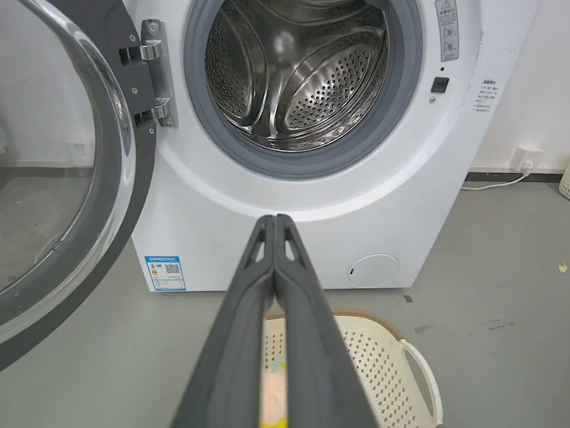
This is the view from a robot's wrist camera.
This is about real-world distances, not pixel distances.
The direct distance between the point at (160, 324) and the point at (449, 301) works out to 66.8 centimetres.
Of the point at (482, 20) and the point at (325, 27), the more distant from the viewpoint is the point at (325, 27).
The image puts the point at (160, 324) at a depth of 60.5 centimetres.
